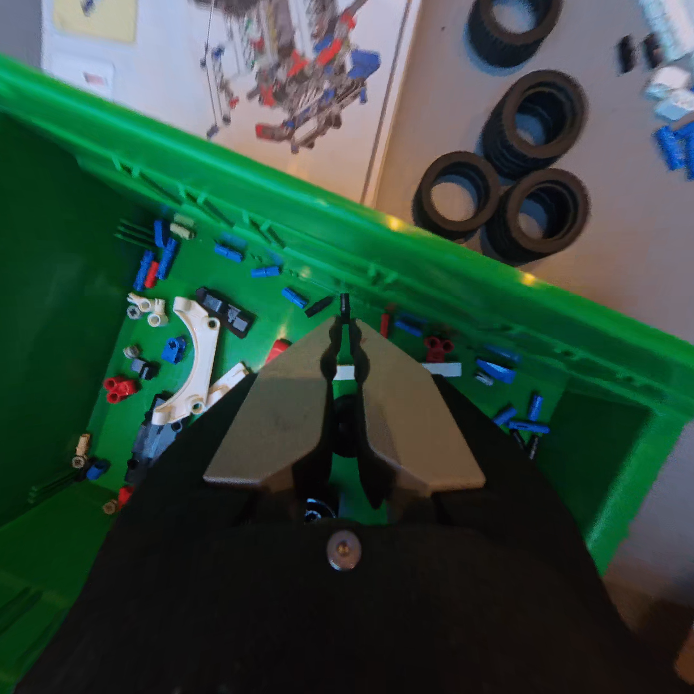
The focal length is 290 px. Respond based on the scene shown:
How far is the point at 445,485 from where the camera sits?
0.06 m

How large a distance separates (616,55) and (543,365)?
181mm

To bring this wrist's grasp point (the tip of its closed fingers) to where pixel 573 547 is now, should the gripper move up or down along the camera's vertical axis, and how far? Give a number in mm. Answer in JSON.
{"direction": "down", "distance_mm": 52}

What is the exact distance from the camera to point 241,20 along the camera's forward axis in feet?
0.48

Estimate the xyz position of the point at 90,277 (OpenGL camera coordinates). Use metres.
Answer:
(-0.129, 0.035, -0.146)

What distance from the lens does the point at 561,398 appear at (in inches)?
6.84

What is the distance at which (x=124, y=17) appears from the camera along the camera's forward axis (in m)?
0.15

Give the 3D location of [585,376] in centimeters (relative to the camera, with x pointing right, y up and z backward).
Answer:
(10.0, -1.2, -12.3)

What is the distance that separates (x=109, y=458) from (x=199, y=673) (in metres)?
0.20

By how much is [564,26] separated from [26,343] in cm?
31.8

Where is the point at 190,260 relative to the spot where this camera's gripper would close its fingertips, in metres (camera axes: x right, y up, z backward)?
(-0.093, 0.036, -0.021)

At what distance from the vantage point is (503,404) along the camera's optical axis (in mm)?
176

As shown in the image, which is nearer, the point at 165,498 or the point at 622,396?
the point at 165,498

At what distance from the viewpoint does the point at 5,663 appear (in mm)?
115

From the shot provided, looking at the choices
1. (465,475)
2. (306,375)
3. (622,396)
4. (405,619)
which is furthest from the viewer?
(622,396)

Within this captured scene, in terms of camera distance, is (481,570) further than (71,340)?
No

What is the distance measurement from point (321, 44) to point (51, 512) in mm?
296

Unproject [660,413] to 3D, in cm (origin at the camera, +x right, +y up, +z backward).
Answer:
(13.7, -2.9, -12.7)

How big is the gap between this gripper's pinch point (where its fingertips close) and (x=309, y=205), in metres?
0.08

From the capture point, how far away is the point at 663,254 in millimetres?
170

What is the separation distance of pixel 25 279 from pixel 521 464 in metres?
0.19

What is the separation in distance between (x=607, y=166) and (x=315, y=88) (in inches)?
6.65

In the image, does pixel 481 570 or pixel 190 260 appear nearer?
pixel 481 570

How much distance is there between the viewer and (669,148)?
0.528 ft

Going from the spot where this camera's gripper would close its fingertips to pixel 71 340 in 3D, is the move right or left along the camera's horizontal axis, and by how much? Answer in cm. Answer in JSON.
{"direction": "left", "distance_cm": 14.2}

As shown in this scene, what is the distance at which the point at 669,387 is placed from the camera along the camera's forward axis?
0.10m

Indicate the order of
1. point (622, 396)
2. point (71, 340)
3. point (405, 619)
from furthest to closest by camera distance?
point (71, 340) > point (622, 396) > point (405, 619)
